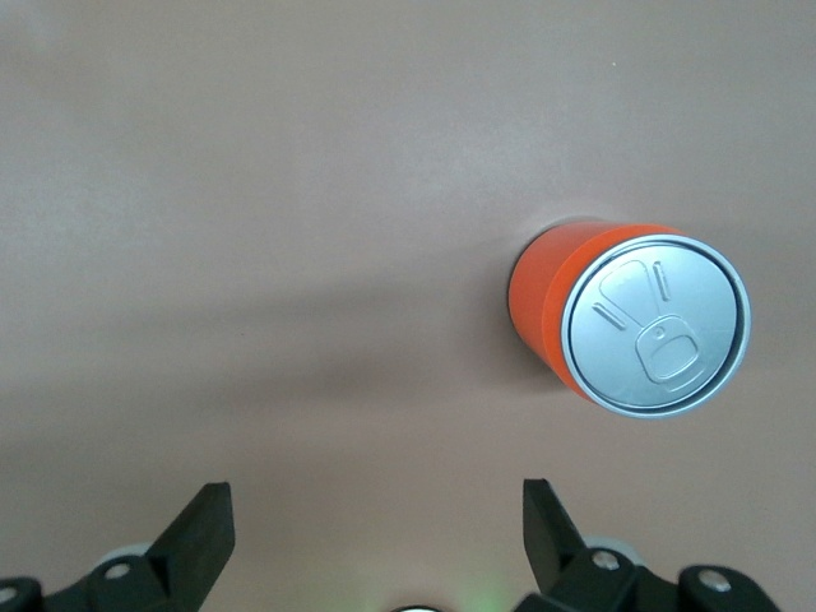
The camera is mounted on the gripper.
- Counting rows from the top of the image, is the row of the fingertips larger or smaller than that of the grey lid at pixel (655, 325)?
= larger
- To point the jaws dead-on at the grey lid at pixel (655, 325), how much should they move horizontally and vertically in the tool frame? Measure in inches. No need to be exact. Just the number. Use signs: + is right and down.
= [+9, -1]
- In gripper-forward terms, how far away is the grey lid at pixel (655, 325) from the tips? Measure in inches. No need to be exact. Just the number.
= 10
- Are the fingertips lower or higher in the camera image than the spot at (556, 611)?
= higher
